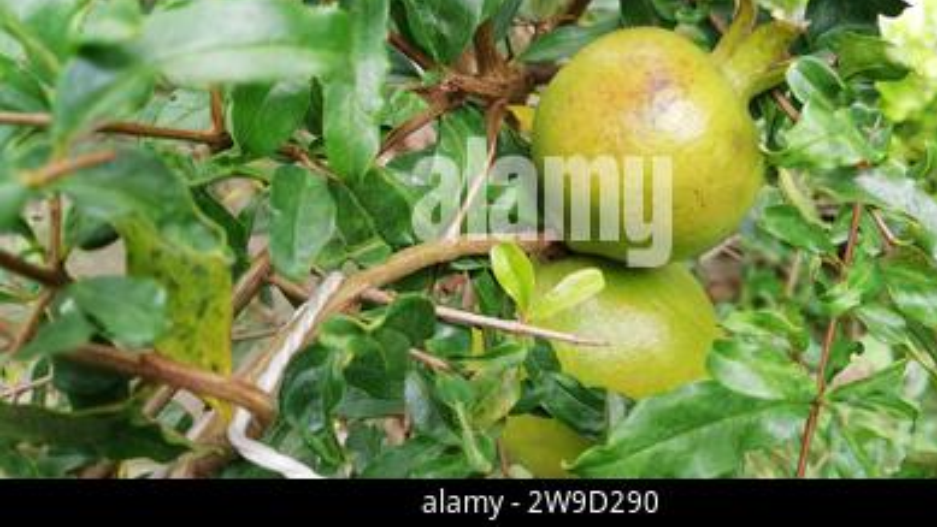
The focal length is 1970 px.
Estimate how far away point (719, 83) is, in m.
0.557
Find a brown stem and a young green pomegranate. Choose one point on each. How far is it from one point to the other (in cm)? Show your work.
Brown stem: pixel (827, 352), depth: about 50.5 cm
Young green pomegranate: pixel (661, 126), depth: about 54.4 cm
Offset across the image: about 7.3 cm
Depth offset = 54.4 - 50.5 = 3.9 cm
Straight-line distance = sqrt(offset across the image^2 + depth offset^2) = sqrt(7.3^2 + 3.9^2) = 8.3 cm
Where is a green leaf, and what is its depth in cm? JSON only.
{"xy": [692, 431], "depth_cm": 47.9}
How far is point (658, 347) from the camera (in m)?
0.568
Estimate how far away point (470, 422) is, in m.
0.485
